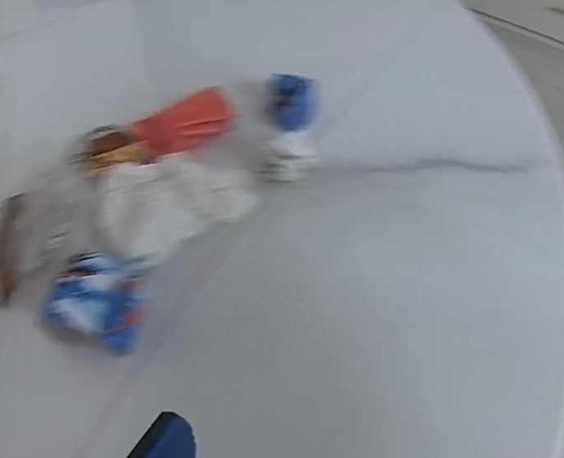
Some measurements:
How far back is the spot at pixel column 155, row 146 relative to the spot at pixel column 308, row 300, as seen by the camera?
7.4 cm
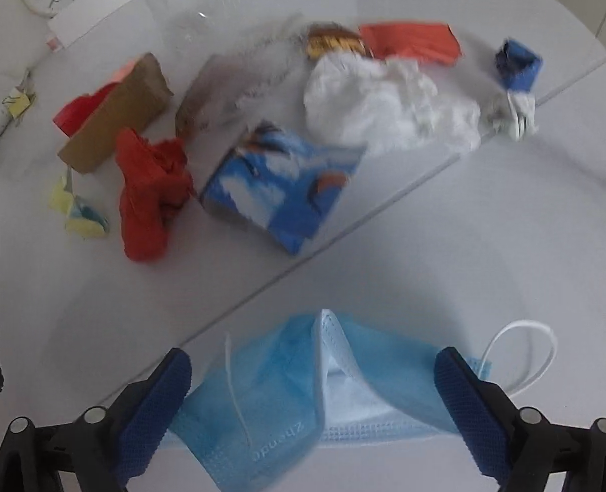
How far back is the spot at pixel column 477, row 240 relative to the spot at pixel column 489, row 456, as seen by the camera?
8.9 cm
